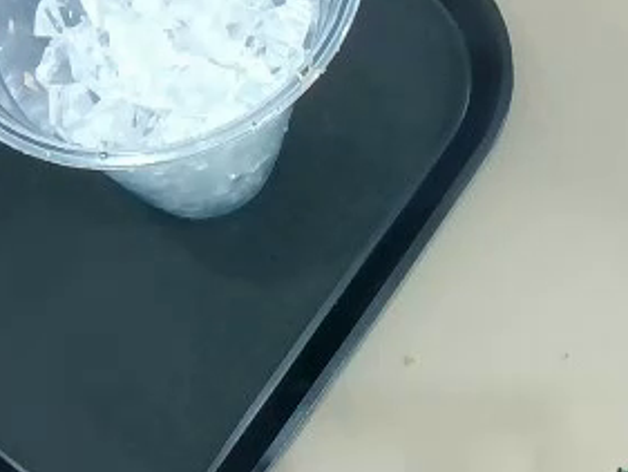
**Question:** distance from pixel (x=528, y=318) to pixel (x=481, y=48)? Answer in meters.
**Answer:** The distance is about 0.100 metres.

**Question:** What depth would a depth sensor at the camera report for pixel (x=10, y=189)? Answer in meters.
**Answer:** That's 0.298 metres.

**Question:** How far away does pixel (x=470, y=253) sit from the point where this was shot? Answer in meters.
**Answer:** Around 0.284 metres.

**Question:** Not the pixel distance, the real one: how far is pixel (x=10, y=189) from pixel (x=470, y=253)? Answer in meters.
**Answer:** Straight line: 0.174 metres.

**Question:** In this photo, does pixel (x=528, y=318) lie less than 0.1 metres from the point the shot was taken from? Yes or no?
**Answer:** No

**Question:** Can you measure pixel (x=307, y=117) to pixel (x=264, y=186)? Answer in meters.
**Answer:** Somewhere around 0.030 metres.

